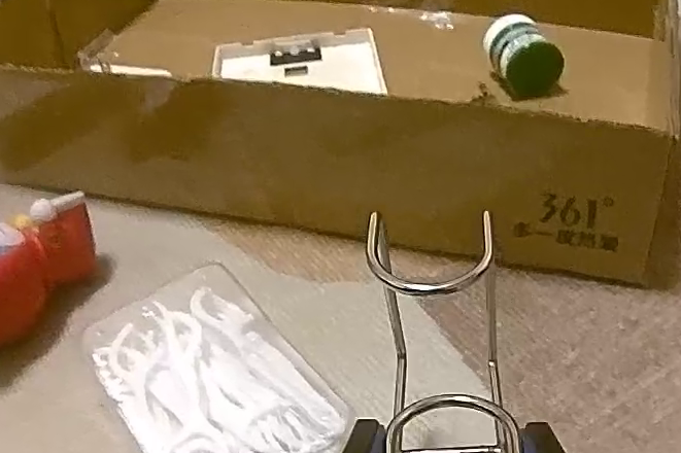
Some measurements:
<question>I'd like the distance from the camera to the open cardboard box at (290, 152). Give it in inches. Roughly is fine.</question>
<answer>11 inches</answer>
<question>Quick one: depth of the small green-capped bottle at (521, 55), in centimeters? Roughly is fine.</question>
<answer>36 centimeters</answer>
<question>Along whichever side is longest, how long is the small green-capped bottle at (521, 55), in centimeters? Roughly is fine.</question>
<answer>5 centimeters</answer>
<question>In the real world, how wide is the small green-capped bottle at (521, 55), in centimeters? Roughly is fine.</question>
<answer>3 centimeters</answer>
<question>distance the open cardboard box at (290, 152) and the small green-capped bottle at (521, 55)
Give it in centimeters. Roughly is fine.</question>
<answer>14 centimeters</answer>
